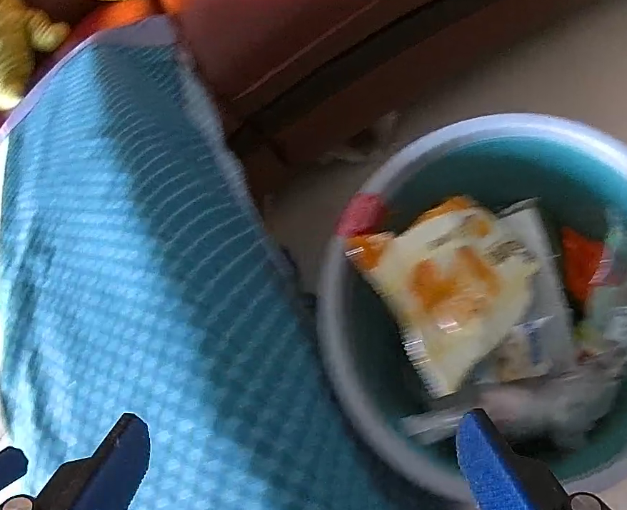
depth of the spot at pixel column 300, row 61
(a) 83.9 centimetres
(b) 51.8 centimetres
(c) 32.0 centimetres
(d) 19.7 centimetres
(b) 51.8 centimetres
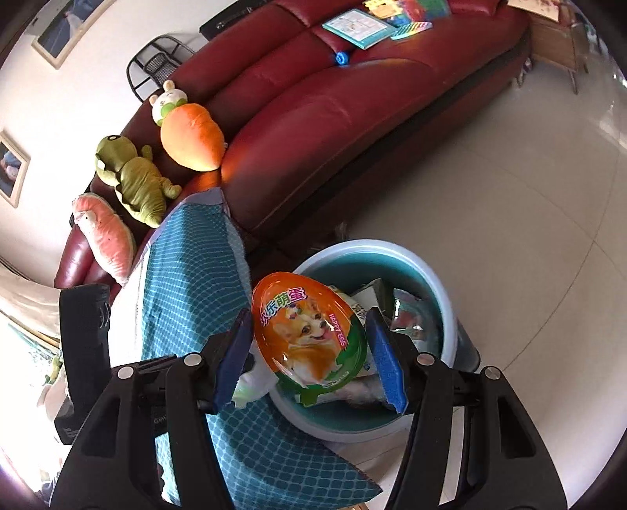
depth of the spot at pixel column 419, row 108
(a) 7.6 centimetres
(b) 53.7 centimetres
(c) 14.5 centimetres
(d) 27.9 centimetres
(b) 53.7 centimetres
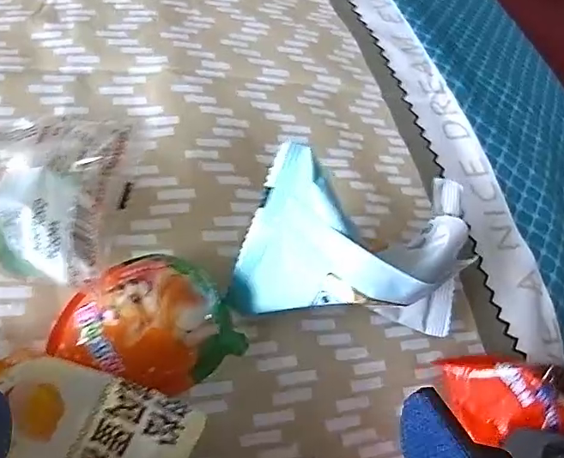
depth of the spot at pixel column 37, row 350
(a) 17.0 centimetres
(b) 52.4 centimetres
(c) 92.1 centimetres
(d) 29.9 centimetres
(a) 17.0 centimetres
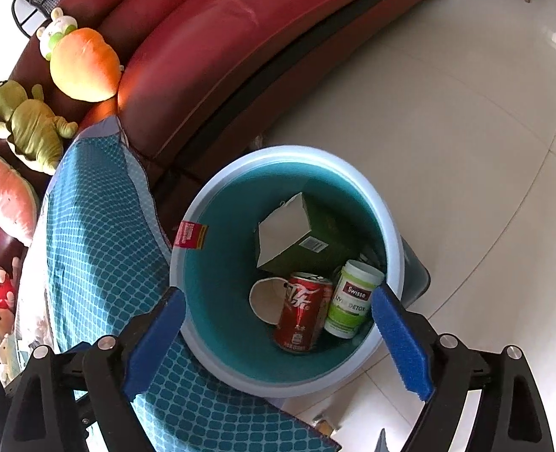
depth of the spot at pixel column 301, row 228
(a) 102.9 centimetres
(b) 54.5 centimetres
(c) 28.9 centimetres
(c) 28.9 centimetres
